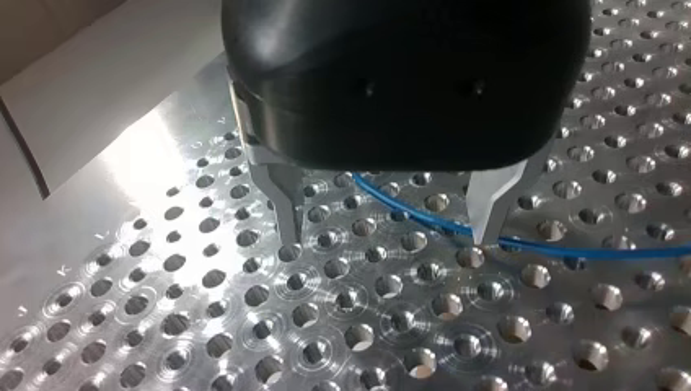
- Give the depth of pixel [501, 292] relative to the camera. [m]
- 0.152 m.
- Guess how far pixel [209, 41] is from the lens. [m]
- 2.038 m.
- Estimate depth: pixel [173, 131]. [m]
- 0.252 m.
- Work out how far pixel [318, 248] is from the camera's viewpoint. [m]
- 0.178 m.
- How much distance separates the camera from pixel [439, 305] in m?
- 0.153 m.
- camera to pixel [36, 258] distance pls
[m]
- 0.205 m.
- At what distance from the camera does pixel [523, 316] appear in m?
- 0.144 m.
